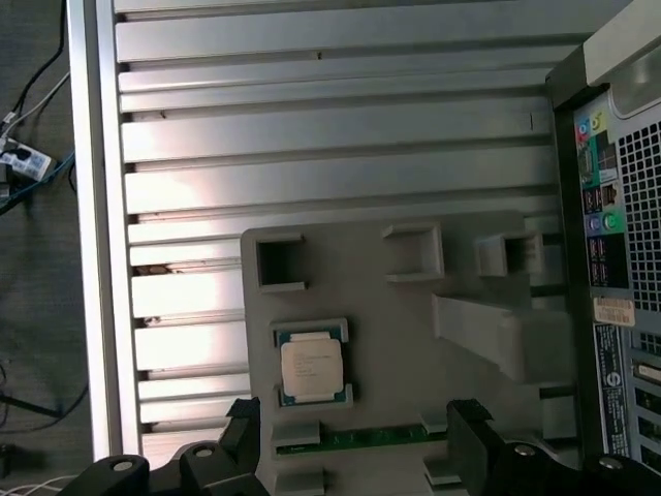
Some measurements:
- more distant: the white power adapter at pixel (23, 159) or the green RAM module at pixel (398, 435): The white power adapter
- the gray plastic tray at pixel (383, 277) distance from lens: 12.1 inches
